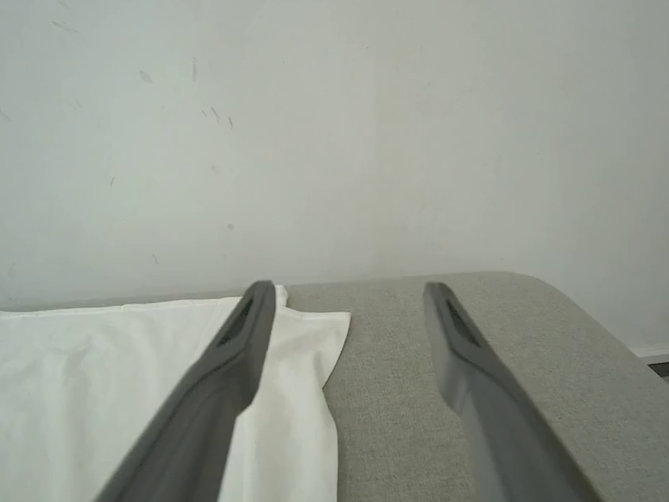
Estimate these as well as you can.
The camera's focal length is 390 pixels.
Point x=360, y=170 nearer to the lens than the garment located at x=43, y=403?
no

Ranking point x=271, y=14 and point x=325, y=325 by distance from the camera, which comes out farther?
point x=271, y=14

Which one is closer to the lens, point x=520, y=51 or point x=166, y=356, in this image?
point x=166, y=356

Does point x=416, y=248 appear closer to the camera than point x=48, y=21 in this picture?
no

